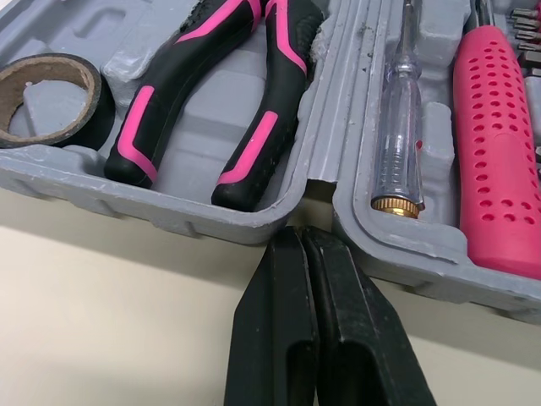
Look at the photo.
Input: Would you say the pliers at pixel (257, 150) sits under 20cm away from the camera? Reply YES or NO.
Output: YES
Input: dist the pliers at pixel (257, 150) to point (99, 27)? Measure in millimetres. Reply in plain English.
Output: The pliers at pixel (257, 150) and point (99, 27) are 102mm apart.
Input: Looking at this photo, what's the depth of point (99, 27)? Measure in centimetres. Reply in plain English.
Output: The camera sees point (99, 27) at a depth of 13.7cm.
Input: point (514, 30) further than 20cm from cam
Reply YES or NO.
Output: NO
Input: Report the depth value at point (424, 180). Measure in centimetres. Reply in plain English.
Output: In camera coordinates, point (424, 180) has a depth of 10.4cm.
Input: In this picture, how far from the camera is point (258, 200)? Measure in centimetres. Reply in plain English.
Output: The estimated depth of point (258, 200) from the camera is 8.9cm.
